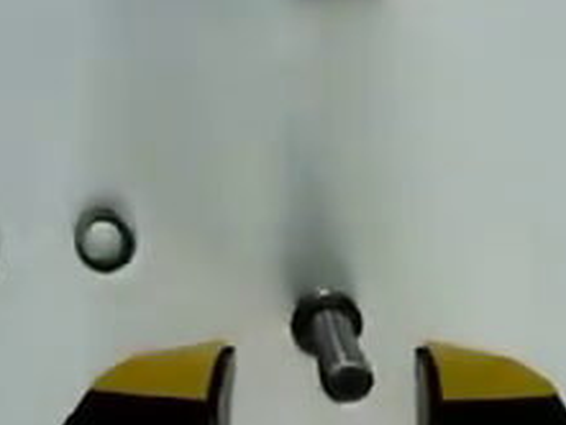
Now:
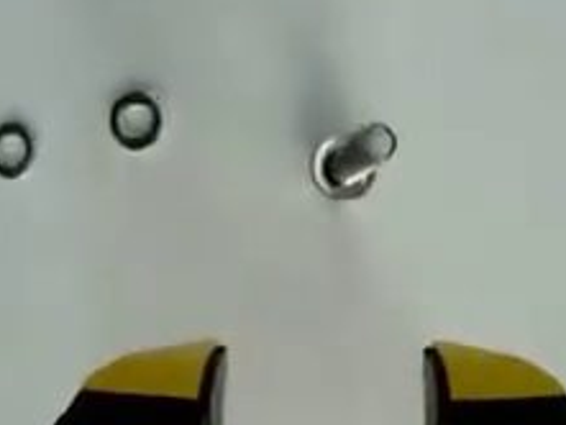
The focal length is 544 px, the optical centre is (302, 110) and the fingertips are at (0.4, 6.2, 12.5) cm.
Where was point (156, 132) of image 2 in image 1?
[127, 254]
